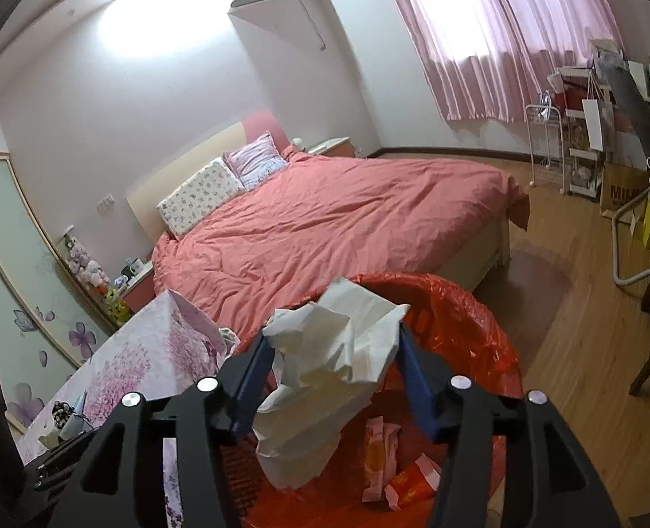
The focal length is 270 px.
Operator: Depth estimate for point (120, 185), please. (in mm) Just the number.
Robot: 1744
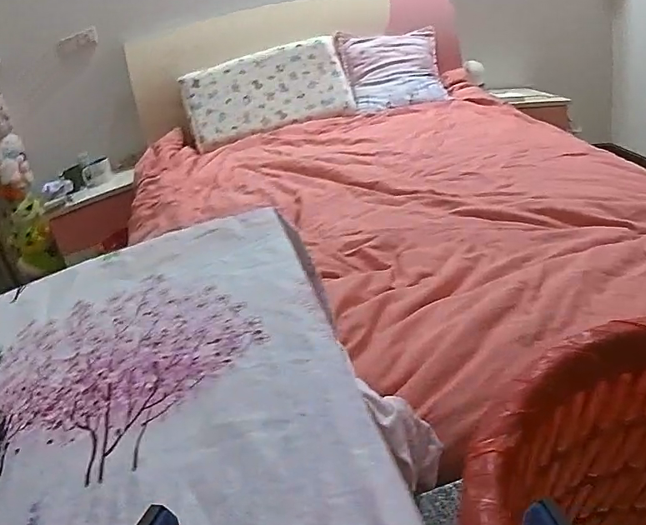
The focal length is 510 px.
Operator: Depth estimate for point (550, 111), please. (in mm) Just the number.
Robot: 2210
